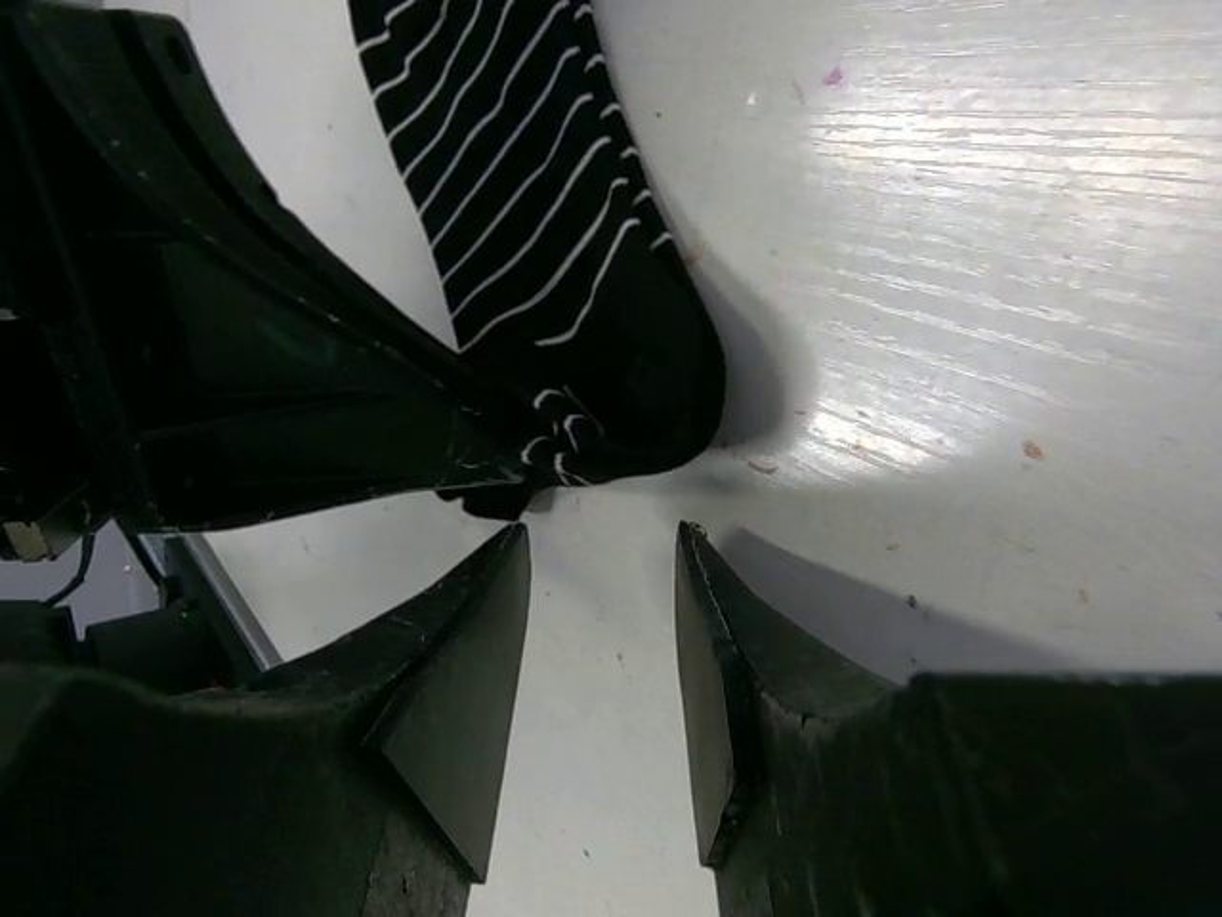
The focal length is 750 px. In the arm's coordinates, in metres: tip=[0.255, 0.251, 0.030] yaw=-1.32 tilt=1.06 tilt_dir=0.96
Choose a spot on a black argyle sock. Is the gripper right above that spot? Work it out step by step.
Black argyle sock: at (569, 295)
Where the gripper would land: (677, 530)
Error right in the picture ≈ -0.028 m
Error up in the picture ≈ 0.052 m
Picture right, in the arm's axes = (cos(yaw), sin(yaw)) = (cos(-1.32), sin(-1.32)) = (0.248, -0.969)
Picture up, in the arm's axes = (-sin(yaw), cos(yaw)) = (0.969, 0.248)
Move = error right * picture right + error up * picture up = -0.028 * (0.248, -0.969) + 0.052 * (0.969, 0.248) = (0.043, 0.040) m
Target = tip + move = (0.255, 0.251) + (0.043, 0.040) = (0.298, 0.291) m
Length of the move = sqrt(0.043^2 + 0.040^2) = 0.059 m
Lined up (within 0.02 m)? 0.059 >= 0.02, so no
